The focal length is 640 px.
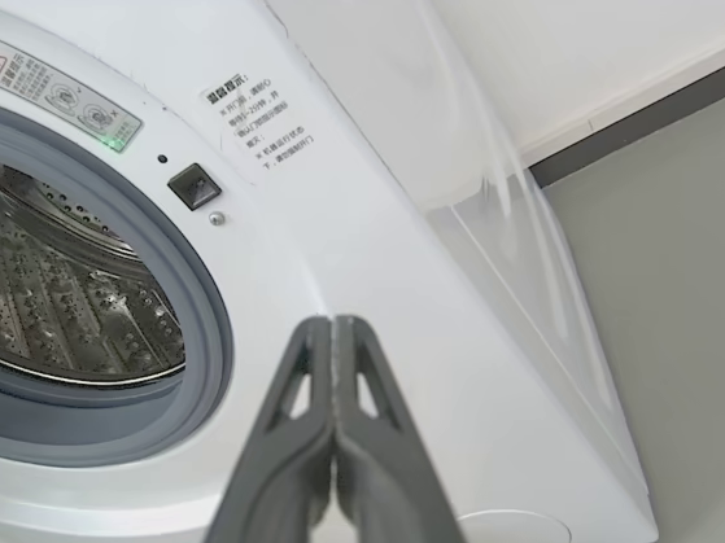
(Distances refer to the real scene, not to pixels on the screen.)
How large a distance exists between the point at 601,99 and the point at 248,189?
0.737m

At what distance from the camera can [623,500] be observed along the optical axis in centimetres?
50.0

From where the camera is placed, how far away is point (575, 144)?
38.28 inches

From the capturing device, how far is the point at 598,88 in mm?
914

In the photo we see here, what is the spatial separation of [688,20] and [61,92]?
2.658ft

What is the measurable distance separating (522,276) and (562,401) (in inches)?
4.27

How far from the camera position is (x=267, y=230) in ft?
1.211

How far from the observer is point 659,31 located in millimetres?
862

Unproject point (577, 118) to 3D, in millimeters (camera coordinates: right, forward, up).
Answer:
(307, 943, 219)

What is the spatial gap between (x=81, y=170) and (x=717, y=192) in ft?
2.433

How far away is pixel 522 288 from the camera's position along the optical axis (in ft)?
1.586

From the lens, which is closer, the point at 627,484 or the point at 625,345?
the point at 627,484

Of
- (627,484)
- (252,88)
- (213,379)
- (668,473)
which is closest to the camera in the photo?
(252,88)

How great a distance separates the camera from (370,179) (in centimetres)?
32.5

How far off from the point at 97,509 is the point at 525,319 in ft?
1.419

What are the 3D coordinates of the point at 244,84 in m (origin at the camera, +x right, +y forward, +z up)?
(-0.055, 0.296, 0.086)

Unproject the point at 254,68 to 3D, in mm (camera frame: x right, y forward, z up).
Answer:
(-49, 291, 92)

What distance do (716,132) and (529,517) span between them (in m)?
0.625

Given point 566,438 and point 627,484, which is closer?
point 566,438

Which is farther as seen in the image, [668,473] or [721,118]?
[721,118]

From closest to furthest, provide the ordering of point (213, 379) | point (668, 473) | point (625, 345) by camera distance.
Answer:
point (213, 379)
point (668, 473)
point (625, 345)

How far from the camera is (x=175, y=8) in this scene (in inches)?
10.83

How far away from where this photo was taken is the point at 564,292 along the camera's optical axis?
0.675 metres
